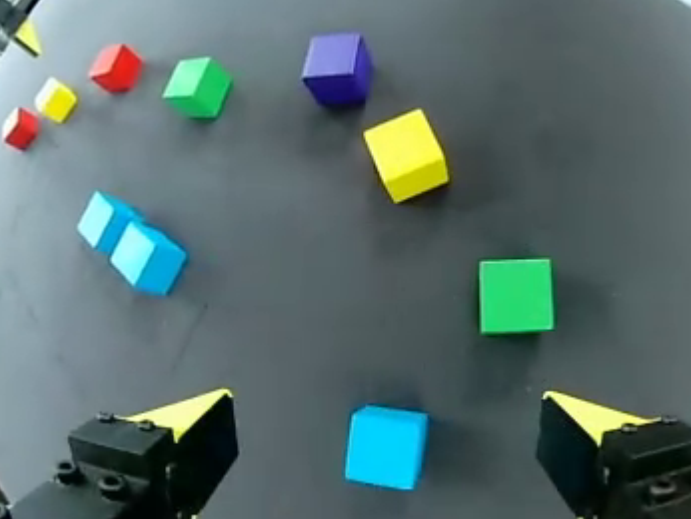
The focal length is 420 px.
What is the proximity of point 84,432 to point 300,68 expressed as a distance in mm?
246

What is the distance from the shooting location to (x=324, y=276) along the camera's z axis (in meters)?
0.222

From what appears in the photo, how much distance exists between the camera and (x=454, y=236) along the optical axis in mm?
205

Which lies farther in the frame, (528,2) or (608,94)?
(528,2)

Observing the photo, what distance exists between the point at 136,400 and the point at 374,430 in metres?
0.170

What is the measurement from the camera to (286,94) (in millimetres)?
254

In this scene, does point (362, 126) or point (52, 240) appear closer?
point (362, 126)

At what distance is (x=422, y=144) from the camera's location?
0.189 metres

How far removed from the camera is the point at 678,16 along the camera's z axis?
183 millimetres

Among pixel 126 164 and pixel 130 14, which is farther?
pixel 130 14

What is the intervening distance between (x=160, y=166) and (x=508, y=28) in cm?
25.1

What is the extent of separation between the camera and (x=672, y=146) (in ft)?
0.578

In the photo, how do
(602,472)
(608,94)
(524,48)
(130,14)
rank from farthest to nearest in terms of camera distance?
(130,14), (524,48), (608,94), (602,472)

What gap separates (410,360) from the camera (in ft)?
0.656

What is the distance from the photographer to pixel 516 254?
0.194 metres

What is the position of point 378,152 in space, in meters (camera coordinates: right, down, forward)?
(0.015, -0.051, 0.195)

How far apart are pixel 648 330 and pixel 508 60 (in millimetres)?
170

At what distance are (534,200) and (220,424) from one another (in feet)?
0.577

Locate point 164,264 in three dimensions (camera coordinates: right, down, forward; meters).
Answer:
(-0.109, 0.004, 0.236)

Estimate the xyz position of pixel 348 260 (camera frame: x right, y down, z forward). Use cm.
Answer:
(0.2, 0.1, 21.9)

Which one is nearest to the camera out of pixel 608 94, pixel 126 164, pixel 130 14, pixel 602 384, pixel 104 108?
pixel 602 384

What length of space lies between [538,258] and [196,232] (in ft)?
0.650

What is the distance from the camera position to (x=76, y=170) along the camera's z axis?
310mm
